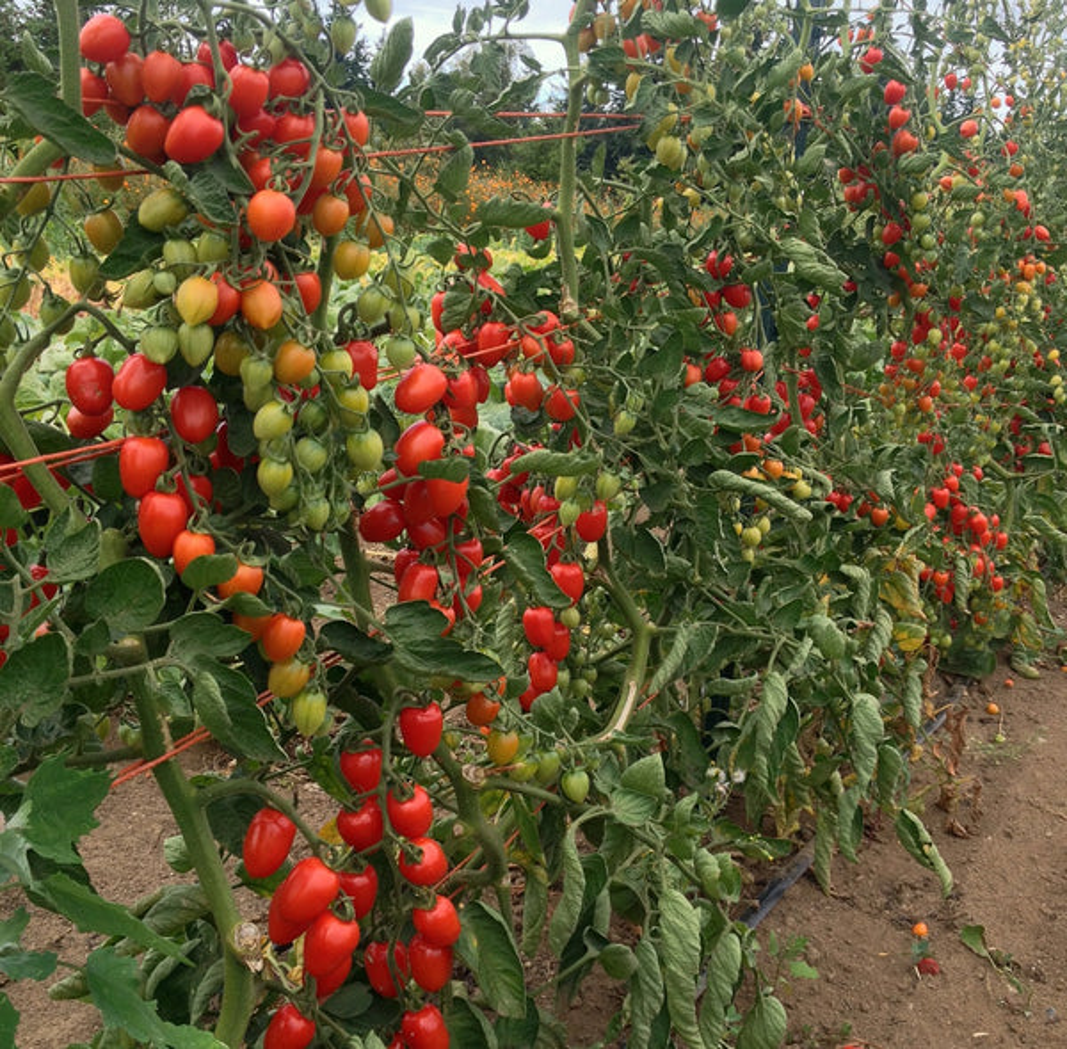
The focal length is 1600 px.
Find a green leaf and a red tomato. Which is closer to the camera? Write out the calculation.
Green leaf: pixel (100, 914), depth ≈ 73.5 cm
Red tomato: pixel (267, 843), depth ≈ 92.8 cm
Comparison: 73.5 < 92.8
Closer: green leaf
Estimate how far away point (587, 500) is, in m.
1.17
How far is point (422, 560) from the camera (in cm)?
100.9
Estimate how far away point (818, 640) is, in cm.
123.5
